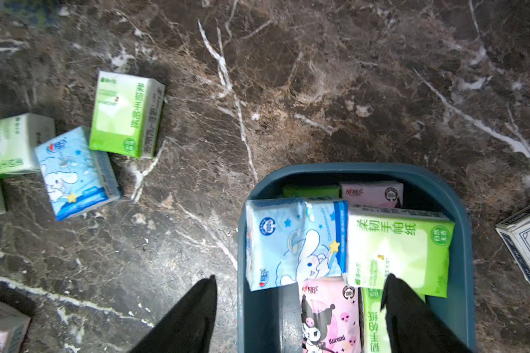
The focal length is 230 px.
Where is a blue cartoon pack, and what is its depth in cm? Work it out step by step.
Location: (78, 174)
Opposite edges: (63, 134), (90, 210)
Span in the image = √((90 - 63)² + (210 - 134)²) = 81 px
Real span ≈ 7.4 cm
Distance from the camera = focal length × real span / span in the image = 230 × 7.4 / 81 = 21.0 cm
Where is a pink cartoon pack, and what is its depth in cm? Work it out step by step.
Location: (329, 299)
Opposite edges: (301, 319), (358, 315)
Span in the image = √((358 - 301)² + (319 - 315)²) = 57 px
Real span ≈ 4.9 cm
Distance from the camera = focal length × real span / span in the image = 230 × 4.9 / 57 = 19.8 cm
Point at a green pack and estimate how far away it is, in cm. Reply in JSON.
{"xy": [128, 96], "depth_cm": 21.8}
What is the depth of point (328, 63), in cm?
23.4
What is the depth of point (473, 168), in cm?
22.1
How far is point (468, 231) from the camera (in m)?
0.16
